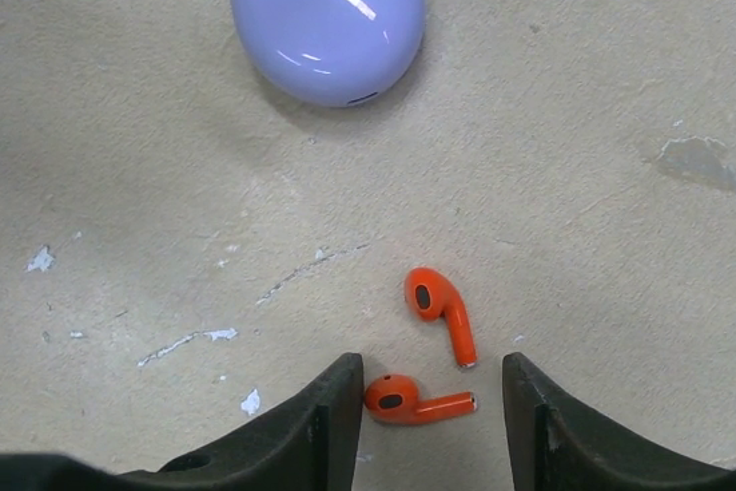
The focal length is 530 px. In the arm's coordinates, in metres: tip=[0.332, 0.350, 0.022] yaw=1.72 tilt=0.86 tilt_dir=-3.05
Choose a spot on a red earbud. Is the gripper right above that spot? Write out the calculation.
Red earbud: pixel (432, 295)
Where the gripper would land: (431, 360)
Error right in the image ≈ 0.000 m
Error up in the image ≈ 0.019 m
Image right, in the arm's axes = (cos(yaw), sin(yaw)) = (cos(1.72), sin(1.72)) = (-0.149, 0.989)
Image up, in the arm's axes = (-sin(yaw), cos(yaw)) = (-0.989, -0.149)
Move = error right × image right + error up × image up = 0.000 × (-0.149, 0.989) + 0.019 × (-0.989, -0.149) = (-0.019, -0.003) m
Target = tip + move = (0.332, 0.350) + (-0.019, -0.003) = (0.313, 0.347) m
Distance to move = √((-0.019)² + (-0.003)²) = 0.019 m
Lined up (within 0.02 m)? 0.019 < 0.02, so yes
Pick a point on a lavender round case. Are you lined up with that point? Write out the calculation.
Lavender round case: pixel (334, 43)
Where the gripper would land: (431, 360)
Error right in the image ≈ -0.025 m
Error up in the image ≈ 0.082 m
Image right, in the arm's axes = (cos(yaw), sin(yaw)) = (cos(1.72), sin(1.72)) = (-0.149, 0.989)
Image up, in the arm's axes = (-sin(yaw), cos(yaw)) = (-0.989, -0.149)
Move = error right × image right + error up × image up = -0.025 × (-0.149, 0.989) + 0.082 × (-0.989, -0.149) = (-0.077, -0.037) m
Target = tip + move = (0.332, 0.350) + (-0.077, -0.037) = (0.255, 0.313) m
Distance to move = √((-0.077)² + (-0.037)²) = 0.085 m
Lined up (within 0.02 m)? 0.085 ≥ 0.02, so no
